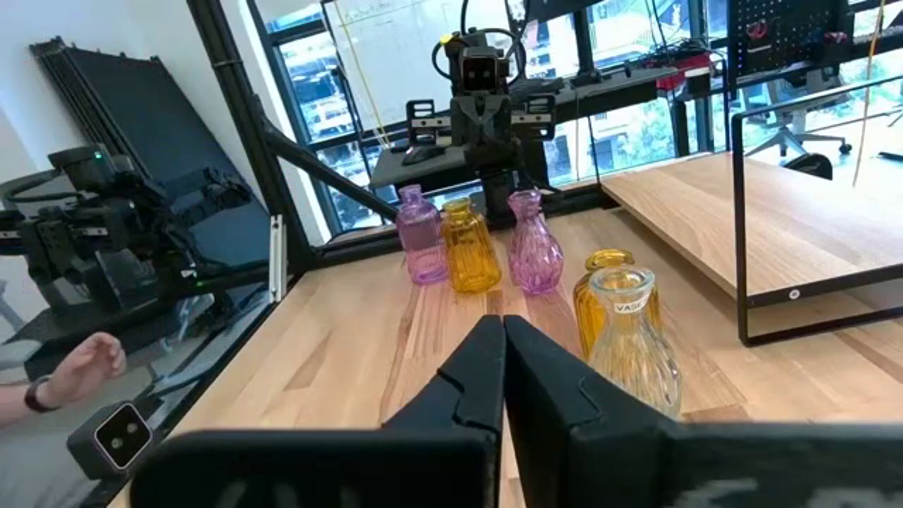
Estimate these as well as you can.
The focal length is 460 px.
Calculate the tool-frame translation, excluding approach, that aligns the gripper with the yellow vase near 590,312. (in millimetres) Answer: Right: 80 millimetres, down: 96 millimetres
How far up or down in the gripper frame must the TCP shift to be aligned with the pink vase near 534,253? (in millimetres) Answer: Down: 120 millimetres
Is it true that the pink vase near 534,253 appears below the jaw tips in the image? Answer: No
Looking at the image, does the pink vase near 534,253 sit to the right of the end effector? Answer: Yes
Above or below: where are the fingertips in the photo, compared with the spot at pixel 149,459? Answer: Above
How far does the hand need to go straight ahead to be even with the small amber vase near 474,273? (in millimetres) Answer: 410 millimetres
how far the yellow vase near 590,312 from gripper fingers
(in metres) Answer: 0.23 metres
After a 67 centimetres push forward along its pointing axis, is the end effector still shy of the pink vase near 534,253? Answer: No
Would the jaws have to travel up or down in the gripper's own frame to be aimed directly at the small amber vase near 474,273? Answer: Down
